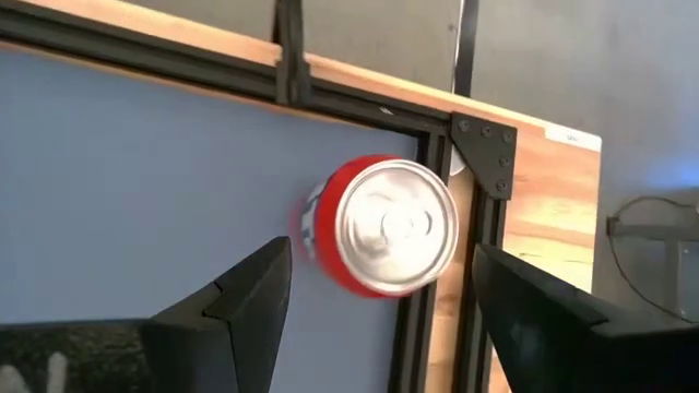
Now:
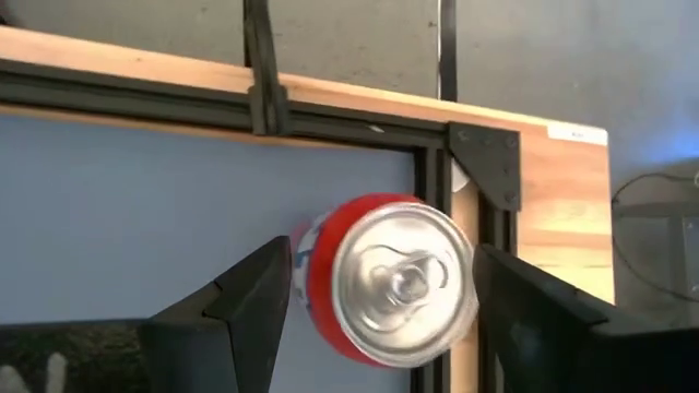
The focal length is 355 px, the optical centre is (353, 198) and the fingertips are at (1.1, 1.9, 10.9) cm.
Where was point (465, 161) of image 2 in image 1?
[464, 149]
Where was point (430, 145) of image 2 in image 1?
[434, 131]
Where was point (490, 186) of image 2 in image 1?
[485, 174]
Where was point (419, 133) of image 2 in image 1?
[425, 119]
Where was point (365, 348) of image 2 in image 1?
[362, 278]
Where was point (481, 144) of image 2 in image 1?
[480, 135]
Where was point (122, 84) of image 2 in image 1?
[160, 45]
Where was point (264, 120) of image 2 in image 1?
[288, 91]
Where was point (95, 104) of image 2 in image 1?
[135, 60]
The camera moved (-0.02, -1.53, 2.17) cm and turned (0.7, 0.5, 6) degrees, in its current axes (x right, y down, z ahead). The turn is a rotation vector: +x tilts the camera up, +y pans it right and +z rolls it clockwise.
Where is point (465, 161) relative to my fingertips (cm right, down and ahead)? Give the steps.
Same point in image 1: (464, 149)
Lens distortion: small
With the camera's turn undone = (464, 149) rotated by (-0.7, -0.5, -6) degrees = (455, 142)
Disparity in y = 142 - 161 = -19 px
Pixels from centre = 142 - 198 = -56 px
Depth = (focal length · move down - pixels from centre · move ahead) / disparity = (355 · (-1.53) - (-56) · 2.17) / (-19) = (-543.15 - (-121.52)) / (-19) = -421.63 / (-19) = 22.2 cm
Right of the camera = (x - centre x) · depth / focal length = (465 - 353) · 22.2 / 355 = 7.0 cm
Down from the camera = (y - centre y) · depth / focal length = (161 - 198) · 22.2 / 355 = -2.3 cm
Offset = (right, down, depth) - fingertips = (7.0, -2.3, 22.2) - (1.1, 1.9, 10.9) = (5.9, -4.2, 11.3) cm
Would closing now pinch that exact spot? no
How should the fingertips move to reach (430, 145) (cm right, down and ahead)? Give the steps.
Same point in image 1: (434, 131)
Lens distortion: small
With the camera's turn undone = (434, 131) rotated by (-0.7, -0.5, -6) degrees = (423, 128)
Disparity in y = 128 - 145 = -17 px
Pixels from centre = 128 - 198 = -70 px
Depth = (focal length · move down - pixels from centre · move ahead) / disparity = (355 · (-1.53) - (-70) · 2.17) / (-17) = (-543.15 - (-151.9)) / (-17) = -391.25 / (-17) = 23.0 cm
Right of the camera = (x - centre x) · depth / focal length = (430 - 353) · 23.0 / 355 = 5.0 cm
Down from the camera = (y - centre y) · depth / focal length = (145 - 198) · 23.0 / 355 = -3.4 cm
Offset = (right, down, depth) - fingertips = (5.0, -3.4, 23.0) - (1.1, 1.9, 10.9) = (3.9, -5.3, 12.1) cm
Would closing now pinch that exact spot? no
